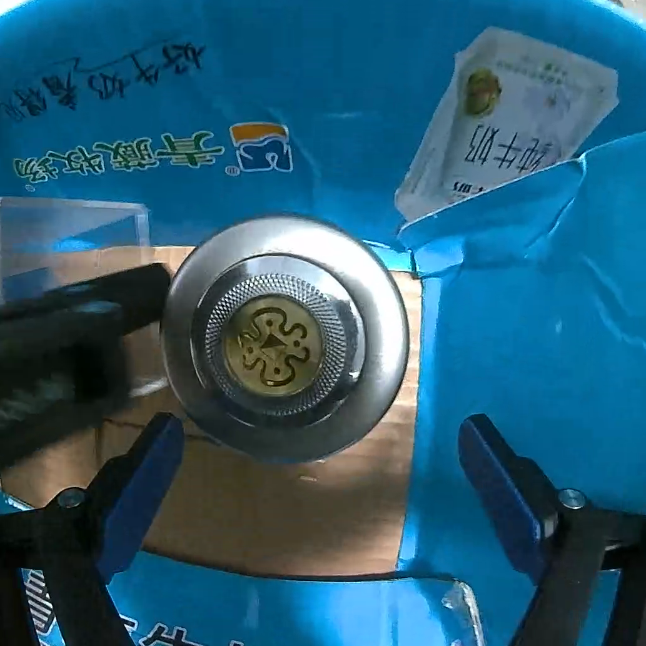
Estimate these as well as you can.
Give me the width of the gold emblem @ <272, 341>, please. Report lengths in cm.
2.5 cm, roughly.
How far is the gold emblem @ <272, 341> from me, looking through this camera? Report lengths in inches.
Roughly 3.8 in from the viewpoint.
